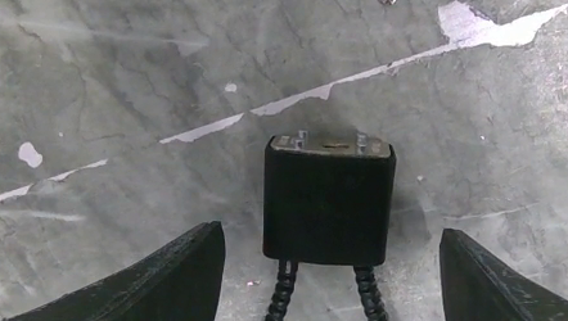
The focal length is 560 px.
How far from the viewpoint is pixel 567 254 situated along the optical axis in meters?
0.159

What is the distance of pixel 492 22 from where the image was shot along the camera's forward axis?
14.5 centimetres

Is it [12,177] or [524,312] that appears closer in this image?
[524,312]

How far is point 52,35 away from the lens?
0.158 meters

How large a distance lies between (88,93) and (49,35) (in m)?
0.018

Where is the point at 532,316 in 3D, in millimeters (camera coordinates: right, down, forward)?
(39, 24, 82)

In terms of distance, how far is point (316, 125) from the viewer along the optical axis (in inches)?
6.17

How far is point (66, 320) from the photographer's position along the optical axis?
8.8 cm

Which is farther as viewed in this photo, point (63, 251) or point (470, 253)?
point (63, 251)

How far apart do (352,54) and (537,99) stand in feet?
0.176

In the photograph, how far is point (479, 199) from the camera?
0.517 ft

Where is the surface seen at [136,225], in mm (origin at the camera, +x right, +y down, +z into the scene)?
(-42, 19, 169)

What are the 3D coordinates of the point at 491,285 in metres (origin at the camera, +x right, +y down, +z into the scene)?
(0.038, 0.023, 0.096)

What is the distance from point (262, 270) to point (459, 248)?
6.8cm

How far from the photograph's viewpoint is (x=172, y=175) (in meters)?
0.164

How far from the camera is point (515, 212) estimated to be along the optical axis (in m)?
0.157

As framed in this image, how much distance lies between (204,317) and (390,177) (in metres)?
0.056

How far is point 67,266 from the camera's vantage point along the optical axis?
0.175 meters

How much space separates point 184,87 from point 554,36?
0.103m

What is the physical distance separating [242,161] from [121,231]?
42 millimetres

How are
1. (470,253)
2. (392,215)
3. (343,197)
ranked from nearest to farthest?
1. (470,253)
2. (343,197)
3. (392,215)

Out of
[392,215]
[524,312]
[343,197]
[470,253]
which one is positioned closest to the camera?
[524,312]
